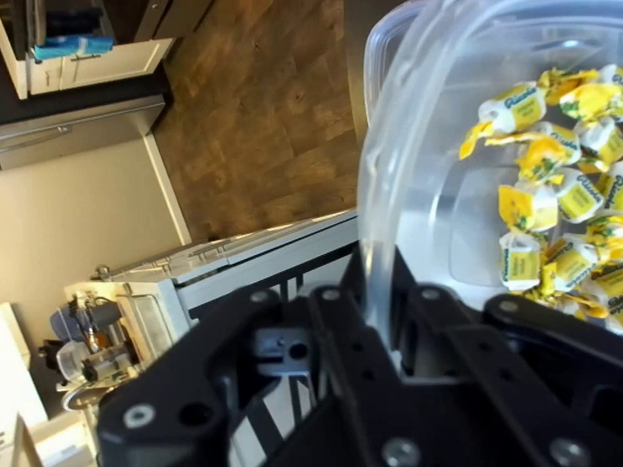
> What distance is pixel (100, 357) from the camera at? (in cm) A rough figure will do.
roughly 168 centimeters
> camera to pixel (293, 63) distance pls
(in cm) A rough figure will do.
roughly 187 centimeters
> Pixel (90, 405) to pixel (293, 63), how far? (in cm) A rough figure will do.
roughly 156 centimeters
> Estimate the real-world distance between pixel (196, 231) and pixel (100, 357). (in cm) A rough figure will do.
roughly 169 centimeters
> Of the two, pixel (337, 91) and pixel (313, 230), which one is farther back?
pixel (337, 91)
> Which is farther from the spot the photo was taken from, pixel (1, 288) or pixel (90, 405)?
pixel (1, 288)
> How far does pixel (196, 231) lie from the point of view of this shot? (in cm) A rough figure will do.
roughly 331 centimeters
